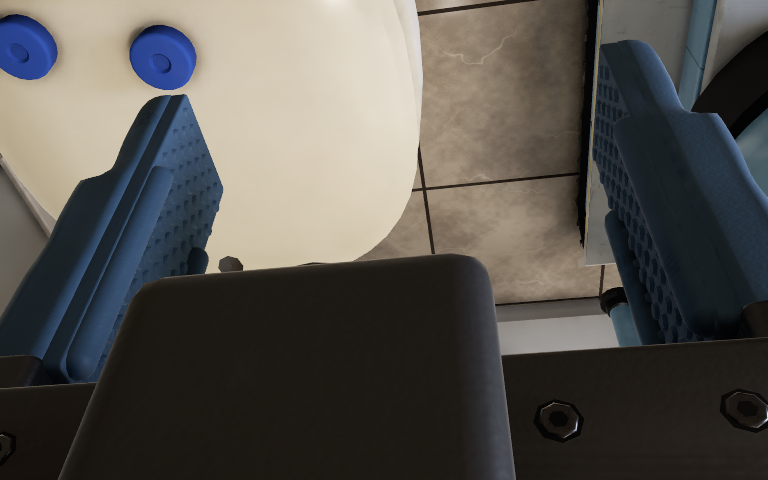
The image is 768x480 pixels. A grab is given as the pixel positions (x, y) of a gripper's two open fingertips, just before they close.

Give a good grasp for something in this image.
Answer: [[121, 28], [207, 77]]

